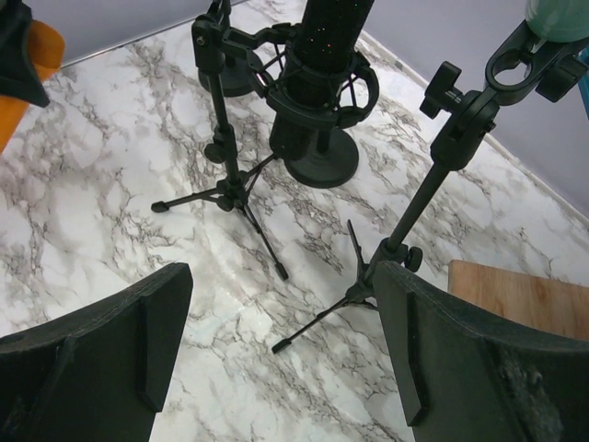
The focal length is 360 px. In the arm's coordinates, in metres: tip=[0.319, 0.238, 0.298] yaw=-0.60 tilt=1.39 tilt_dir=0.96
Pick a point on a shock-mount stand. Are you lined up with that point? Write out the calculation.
Shock-mount stand: at (555, 68)
Where the gripper would land if it went straight down: (276, 370)
Gap right in the image ≈ 0.115 m
Gap up in the image ≈ 0.075 m
Image right, in the arm's axes = (cos(yaw), sin(yaw)) = (cos(-0.60), sin(-0.60)) = (0.825, -0.565)
Image up, in the arm's axes = (-sin(yaw), cos(yaw)) = (0.565, 0.825)
Move = gap right · image right + gap up · image up = 0.115 · (0.825, -0.565) + 0.075 · (0.565, 0.825) = (0.137, -0.003) m
New position = tip + move = (0.319, 0.238) + (0.137, -0.003) = (0.456, 0.235) m
Length of the move = √(0.137² + (-0.003)²) = 0.137 m
Lined up (within 0.02 m)? 0.137 ≥ 0.02, so no
